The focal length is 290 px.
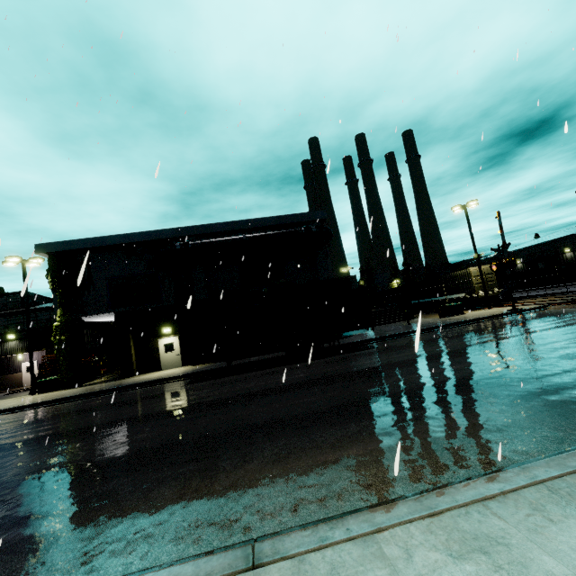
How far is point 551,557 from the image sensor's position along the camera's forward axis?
2402 mm

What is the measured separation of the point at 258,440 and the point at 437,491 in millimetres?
4063

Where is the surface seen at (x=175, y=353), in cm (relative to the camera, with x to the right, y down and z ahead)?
(-866, 504, 2227)

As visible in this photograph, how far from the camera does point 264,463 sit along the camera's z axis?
5375 mm

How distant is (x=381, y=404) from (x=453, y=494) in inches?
165

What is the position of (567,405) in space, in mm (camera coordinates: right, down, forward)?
(5454, 2292, 5621)

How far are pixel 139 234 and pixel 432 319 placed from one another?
1032 inches

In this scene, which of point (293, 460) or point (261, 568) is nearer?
point (261, 568)

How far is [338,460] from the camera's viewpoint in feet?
16.5

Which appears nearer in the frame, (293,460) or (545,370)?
(293,460)

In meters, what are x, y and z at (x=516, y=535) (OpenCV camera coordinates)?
(2.11, 2.29, 2.66)

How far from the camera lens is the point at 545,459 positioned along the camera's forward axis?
3643mm

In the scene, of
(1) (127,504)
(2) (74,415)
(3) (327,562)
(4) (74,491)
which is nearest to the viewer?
(3) (327,562)

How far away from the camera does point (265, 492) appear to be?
14.6 ft

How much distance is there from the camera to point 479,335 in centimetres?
1516

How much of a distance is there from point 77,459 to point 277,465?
559 centimetres

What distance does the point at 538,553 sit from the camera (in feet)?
8.04

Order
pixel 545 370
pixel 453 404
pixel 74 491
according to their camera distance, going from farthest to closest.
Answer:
pixel 545 370, pixel 453 404, pixel 74 491

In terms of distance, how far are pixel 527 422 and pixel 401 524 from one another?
385 cm

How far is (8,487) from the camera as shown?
6289 mm

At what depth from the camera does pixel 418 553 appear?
2.65 metres

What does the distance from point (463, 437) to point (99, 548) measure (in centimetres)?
580

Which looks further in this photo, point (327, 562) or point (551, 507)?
point (551, 507)
